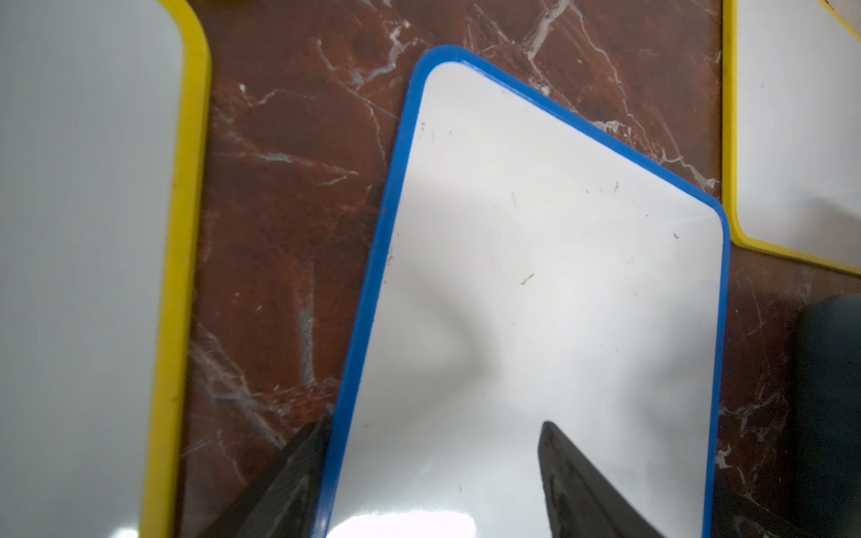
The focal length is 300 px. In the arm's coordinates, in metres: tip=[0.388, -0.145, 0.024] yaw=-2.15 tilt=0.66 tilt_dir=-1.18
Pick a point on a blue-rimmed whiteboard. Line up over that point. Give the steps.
Blue-rimmed whiteboard: pixel (542, 303)
Going straight down, the gripper lands at: (414, 421)
Offset right in the picture ≈ 0.059 m
Offset up in the picture ≈ 0.037 m
Picture right, in the arm's axes = (cos(yaw), sin(yaw)) = (cos(-2.15), sin(-2.15)) = (-0.547, -0.837)
Picture up, in the arm's axes = (-sin(yaw), cos(yaw)) = (0.837, -0.547)
Move = offset right × picture right + offset up × picture up = 0.059 × (-0.547, -0.837) + 0.037 × (0.837, -0.547) = (-0.001, -0.070) m
Goal = tip + move = (0.388, -0.145) + (-0.001, -0.070) = (0.387, -0.215) m
Distance to move = √((-0.001)² + (-0.070)²) = 0.070 m
Already lined up (within 0.02 m)? 0.070 ≥ 0.02, so no
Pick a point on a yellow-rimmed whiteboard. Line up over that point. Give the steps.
Yellow-rimmed whiteboard: pixel (769, 210)
Going straight down, the gripper lands at: (414, 421)
Offset right in the picture ≈ 0.259 m
Offset up in the picture ≈ 0.093 m
Picture right, in the arm's axes = (cos(yaw), sin(yaw)) = (cos(-2.15), sin(-2.15)) = (-0.547, -0.837)
Picture up, in the arm's axes = (-sin(yaw), cos(yaw)) = (0.837, -0.547)
Move = offset right × picture right + offset up × picture up = 0.259 × (-0.547, -0.837) + 0.093 × (0.837, -0.547) = (-0.064, -0.268) m
Goal = tip + move = (0.388, -0.145) + (-0.064, -0.268) = (0.324, -0.413) m
Distance to move = √((-0.064)² + (-0.268)²) = 0.276 m
Already lined up (within 0.02 m)? 0.276 ≥ 0.02, so no
